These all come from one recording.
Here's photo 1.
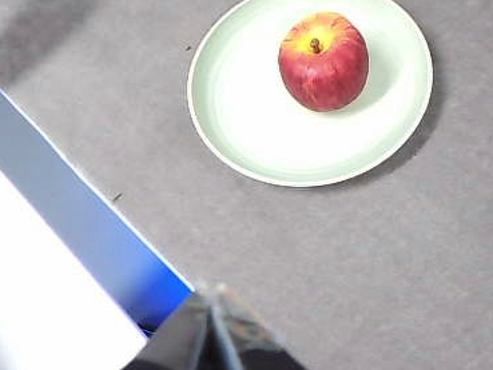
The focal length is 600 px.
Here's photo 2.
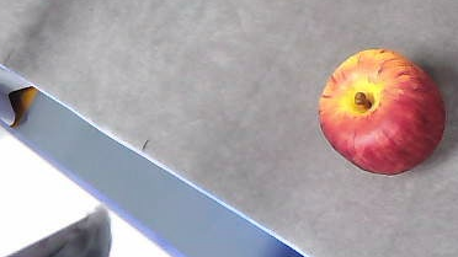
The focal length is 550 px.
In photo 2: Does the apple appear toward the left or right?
right
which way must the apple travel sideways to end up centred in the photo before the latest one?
left
